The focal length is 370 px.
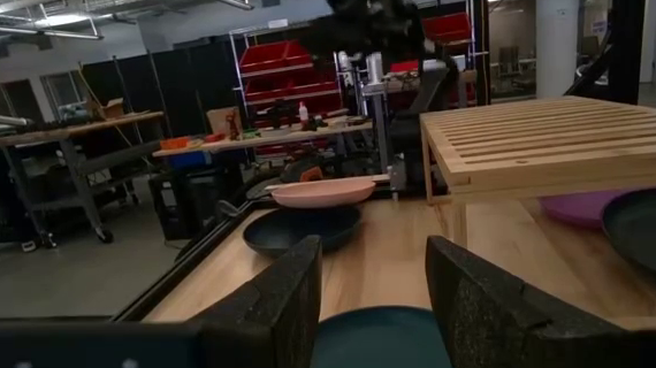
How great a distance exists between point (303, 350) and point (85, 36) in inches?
245.20

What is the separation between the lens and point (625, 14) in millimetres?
816

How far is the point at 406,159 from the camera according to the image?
75.8cm

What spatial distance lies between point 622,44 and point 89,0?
6.006m

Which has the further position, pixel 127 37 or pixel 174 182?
pixel 127 37

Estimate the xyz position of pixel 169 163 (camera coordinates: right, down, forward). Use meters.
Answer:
(-1.416, -0.179, 3.417)

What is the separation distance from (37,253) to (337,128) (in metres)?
3.011

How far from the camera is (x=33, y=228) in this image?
3667 millimetres

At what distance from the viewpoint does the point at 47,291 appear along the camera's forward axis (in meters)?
2.707

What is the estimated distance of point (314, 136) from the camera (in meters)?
2.955

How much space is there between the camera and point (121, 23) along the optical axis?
201.63 inches

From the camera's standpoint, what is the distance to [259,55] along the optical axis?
358.7 centimetres

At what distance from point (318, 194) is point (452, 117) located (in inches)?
10.08

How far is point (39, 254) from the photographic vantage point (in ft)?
11.465

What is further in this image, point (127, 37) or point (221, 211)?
point (127, 37)

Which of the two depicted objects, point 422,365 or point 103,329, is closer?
point 103,329

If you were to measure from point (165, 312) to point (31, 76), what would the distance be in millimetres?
6010

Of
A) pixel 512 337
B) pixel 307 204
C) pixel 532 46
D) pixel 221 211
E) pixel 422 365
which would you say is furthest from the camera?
pixel 532 46

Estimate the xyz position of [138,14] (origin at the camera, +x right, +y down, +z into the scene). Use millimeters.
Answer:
(-2515, -2259, 5102)

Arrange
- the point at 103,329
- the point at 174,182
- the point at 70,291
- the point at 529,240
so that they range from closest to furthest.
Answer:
the point at 103,329, the point at 529,240, the point at 70,291, the point at 174,182

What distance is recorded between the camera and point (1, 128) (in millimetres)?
3425

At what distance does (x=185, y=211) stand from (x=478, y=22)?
3290mm

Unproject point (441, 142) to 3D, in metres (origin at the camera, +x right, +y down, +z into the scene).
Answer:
(0.125, -0.046, 0.406)
